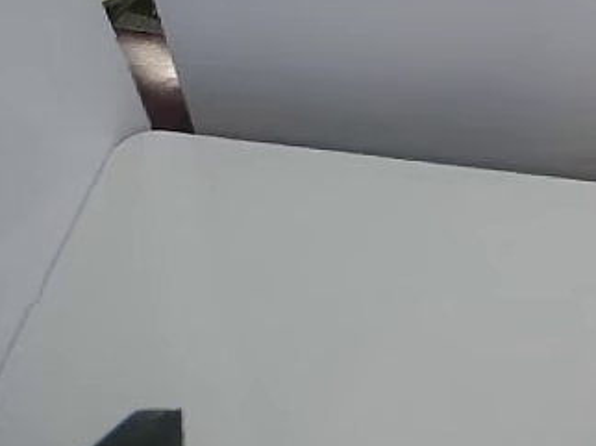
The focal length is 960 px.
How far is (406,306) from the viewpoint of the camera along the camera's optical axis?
53.8 cm

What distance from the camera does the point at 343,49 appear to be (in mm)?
636

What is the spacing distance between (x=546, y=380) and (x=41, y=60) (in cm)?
33.1

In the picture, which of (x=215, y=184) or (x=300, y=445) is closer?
(x=300, y=445)

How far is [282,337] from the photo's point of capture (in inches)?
20.96

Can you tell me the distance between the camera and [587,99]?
625mm

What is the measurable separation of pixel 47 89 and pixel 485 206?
26.4 centimetres

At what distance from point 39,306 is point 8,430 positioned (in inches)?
3.02

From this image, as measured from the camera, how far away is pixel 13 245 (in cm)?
54.7

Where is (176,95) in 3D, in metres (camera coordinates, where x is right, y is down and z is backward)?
(-0.086, -0.091, -0.705)

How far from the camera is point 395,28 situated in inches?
24.09

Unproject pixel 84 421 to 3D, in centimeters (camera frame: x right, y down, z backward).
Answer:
(-11.0, 10.3, -51.2)

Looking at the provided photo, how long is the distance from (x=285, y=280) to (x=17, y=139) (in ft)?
0.537

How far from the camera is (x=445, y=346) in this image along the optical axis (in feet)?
1.705

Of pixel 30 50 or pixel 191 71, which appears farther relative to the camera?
pixel 191 71

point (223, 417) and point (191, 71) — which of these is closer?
point (223, 417)

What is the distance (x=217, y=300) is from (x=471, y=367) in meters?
0.149

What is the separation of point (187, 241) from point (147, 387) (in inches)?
3.85

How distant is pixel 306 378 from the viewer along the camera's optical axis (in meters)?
0.515

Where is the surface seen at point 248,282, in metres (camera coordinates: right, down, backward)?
(-0.028, 0.034, -0.557)

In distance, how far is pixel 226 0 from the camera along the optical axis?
62.5 centimetres
